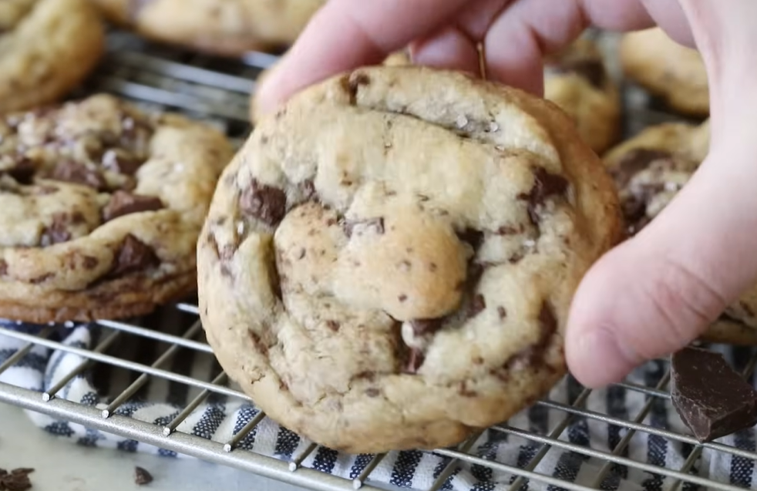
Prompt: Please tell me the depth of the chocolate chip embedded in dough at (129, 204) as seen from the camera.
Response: roughly 16.0 inches

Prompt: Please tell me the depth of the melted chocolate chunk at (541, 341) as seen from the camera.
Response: roughly 12.3 inches

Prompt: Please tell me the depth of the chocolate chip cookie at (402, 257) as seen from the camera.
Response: roughly 12.4 inches

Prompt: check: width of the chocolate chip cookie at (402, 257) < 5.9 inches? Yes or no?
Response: yes

